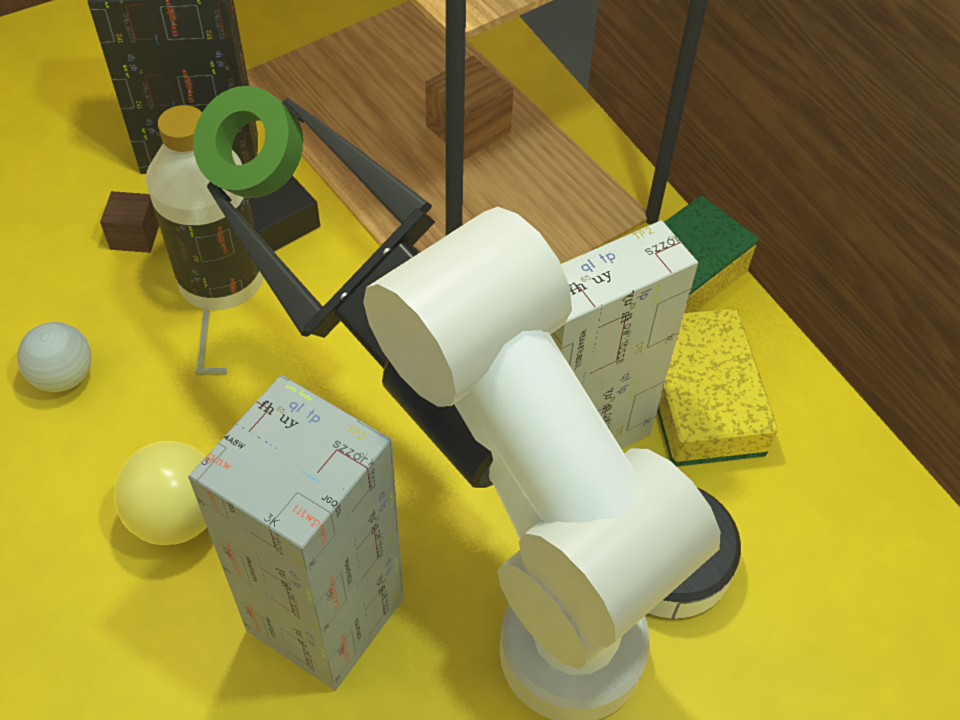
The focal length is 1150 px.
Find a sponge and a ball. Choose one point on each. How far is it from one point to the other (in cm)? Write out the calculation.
Sponge: at (714, 393), depth: about 79.4 cm
Ball: at (54, 357), depth: about 78.8 cm
Gap across the image: about 45.4 cm
Depth gap = 79.4 - 78.8 = 0.6 cm
Straight-line distance = sqrt(gap across the image^2 + depth gap^2) = sqrt(45.4^2 + 0.6^2) = 45.4 cm
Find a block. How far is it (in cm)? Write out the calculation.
Location: (129, 222)
Opposite edges: (127, 250), (131, 193)
Size in pixels = sqrt((131 - 127)^2 + (250 - 193)^2) = 57 px
True size: about 4.4 cm
Depth = focal length * true size / size in pixels = 1150 * 4.4 / 57 = 88.8 cm
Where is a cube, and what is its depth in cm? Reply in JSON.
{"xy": [479, 106], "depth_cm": 92.3}
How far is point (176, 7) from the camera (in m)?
0.82
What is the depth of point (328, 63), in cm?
102.3
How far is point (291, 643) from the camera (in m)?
0.68
